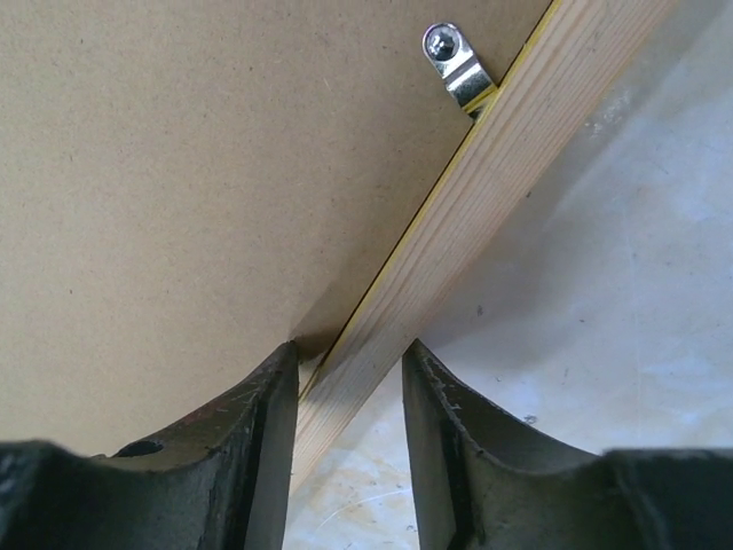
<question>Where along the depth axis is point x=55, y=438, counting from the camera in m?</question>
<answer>0.22m.</answer>
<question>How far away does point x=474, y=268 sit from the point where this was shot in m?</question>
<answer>0.13m.</answer>
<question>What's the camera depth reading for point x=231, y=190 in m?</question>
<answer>0.13m.</answer>
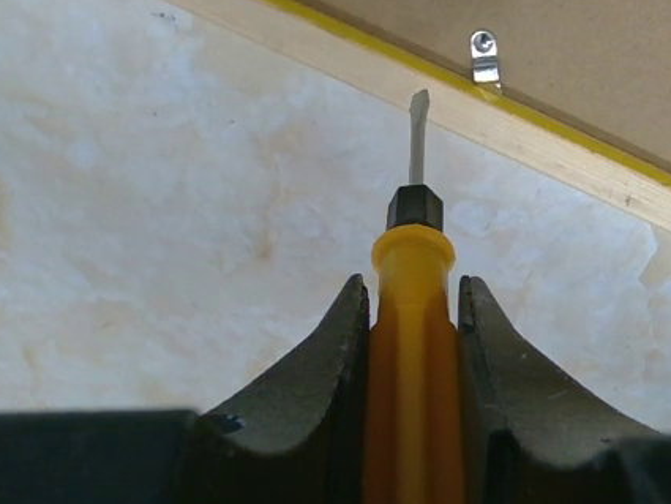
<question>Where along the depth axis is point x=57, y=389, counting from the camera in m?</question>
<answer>0.42m.</answer>
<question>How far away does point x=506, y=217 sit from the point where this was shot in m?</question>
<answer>0.25m.</answer>
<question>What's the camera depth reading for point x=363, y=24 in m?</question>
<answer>0.21m.</answer>
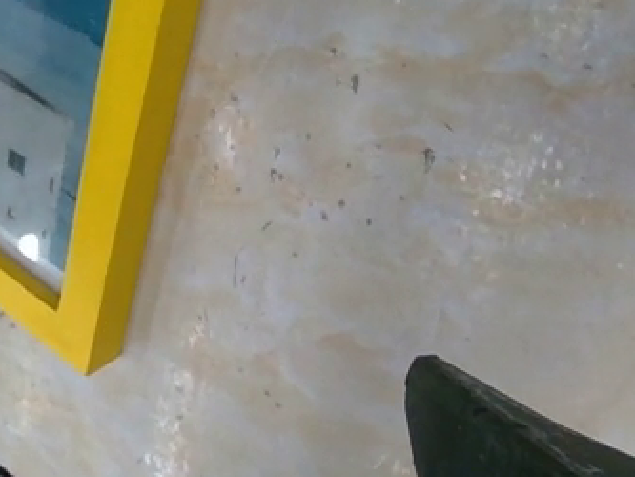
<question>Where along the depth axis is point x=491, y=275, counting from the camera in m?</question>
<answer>0.24m.</answer>
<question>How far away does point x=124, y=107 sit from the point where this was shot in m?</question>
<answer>0.26m.</answer>
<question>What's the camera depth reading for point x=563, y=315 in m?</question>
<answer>0.23m.</answer>
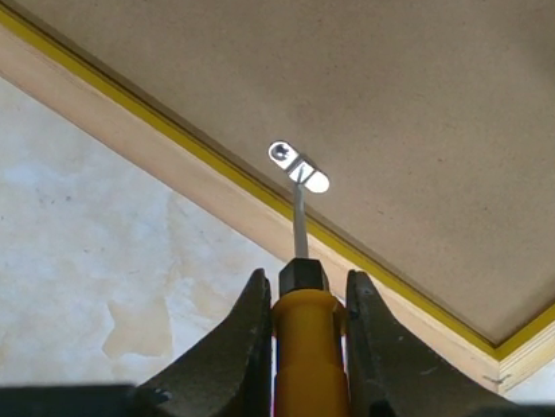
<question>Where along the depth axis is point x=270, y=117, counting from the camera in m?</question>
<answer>0.19m.</answer>
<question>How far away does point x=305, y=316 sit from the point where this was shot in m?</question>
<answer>0.12m.</answer>
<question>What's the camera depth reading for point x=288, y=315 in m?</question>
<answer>0.12m.</answer>
